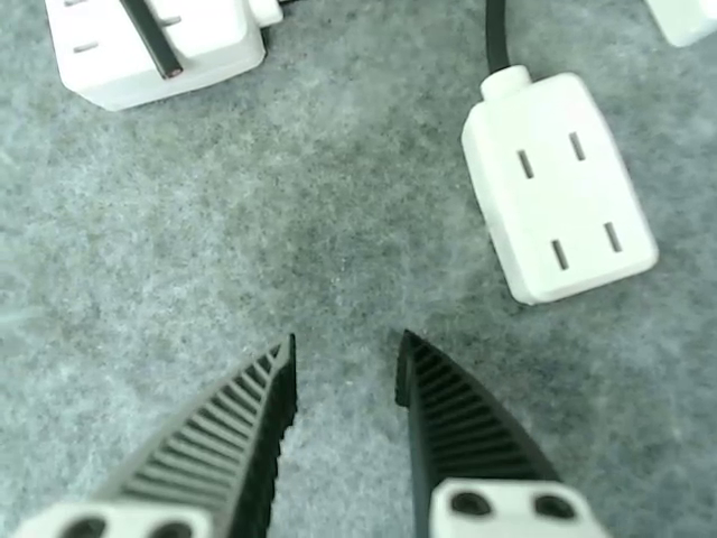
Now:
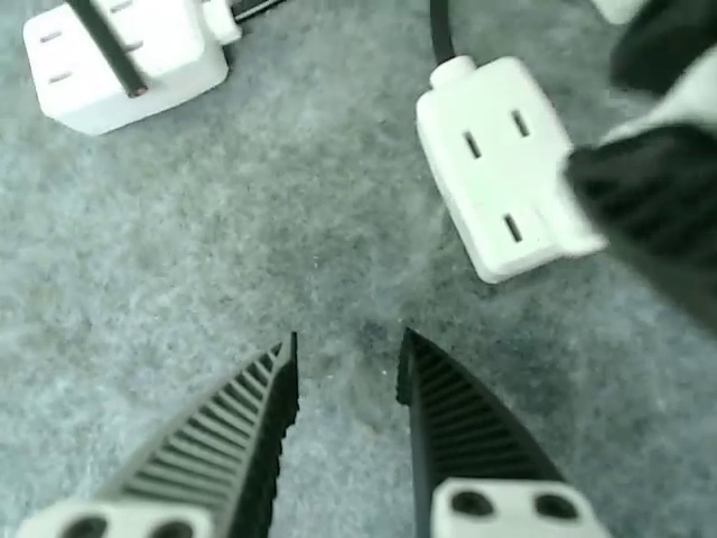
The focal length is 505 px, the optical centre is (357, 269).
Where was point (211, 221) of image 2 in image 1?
[235, 213]
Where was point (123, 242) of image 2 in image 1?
[139, 227]
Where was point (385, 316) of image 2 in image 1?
[411, 326]
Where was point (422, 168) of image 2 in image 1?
[462, 177]
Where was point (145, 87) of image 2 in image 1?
[180, 69]
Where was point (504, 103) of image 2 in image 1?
[562, 124]
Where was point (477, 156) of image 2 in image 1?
[530, 176]
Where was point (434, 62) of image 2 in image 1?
[484, 67]
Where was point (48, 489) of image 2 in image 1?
[47, 476]
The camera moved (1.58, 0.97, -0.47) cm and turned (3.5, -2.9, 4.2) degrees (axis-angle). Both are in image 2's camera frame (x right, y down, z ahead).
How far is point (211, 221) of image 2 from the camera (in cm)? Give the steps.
Match in image 1: (235, 213)
Lens distortion: small
With the camera's turn undone = (235, 213) rotated by (-3.5, 2.9, -4.2) degrees = (260, 252)
Shift in x = 260 - 211 = 49 px
Pixels from centre = 260 - 357 = -97 px
Depth = (focal length * move right - pixels from centre * move ahead) / shift = (505 * 1.58 - (-97) * (-0.47)) / 49 = (797.9 - 45.59) / 49 = 752.31 / 49 = 15.4 cm
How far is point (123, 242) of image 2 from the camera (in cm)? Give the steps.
Match in image 1: (139, 227)
Lens distortion: small
With the camera's turn undone = (139, 227) rotated by (-3.5, 2.9, -4.2) degrees = (168, 273)
Shift in x = 168 - 123 = 45 px
Pixels from centre = 168 - 357 = -189 px
Depth = (focal length * move right - pixels from centre * move ahead) / shift = (505 * 1.58 - (-189) * (-0.47)) / 45 = (797.9 - 88.83) / 45 = 709.07 / 45 = 15.8 cm
